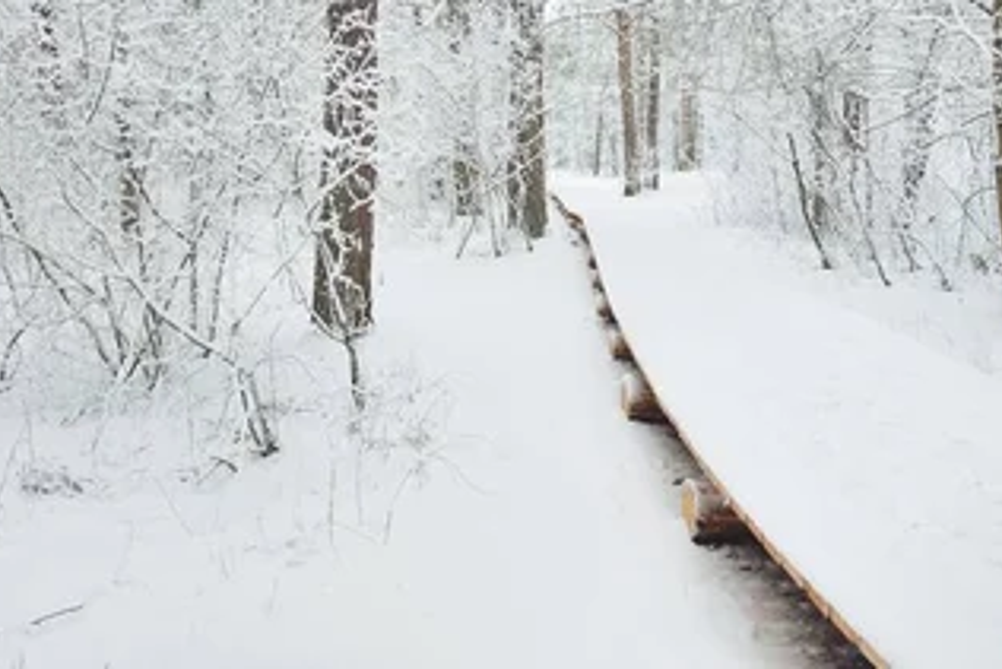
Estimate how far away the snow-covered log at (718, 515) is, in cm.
410.7
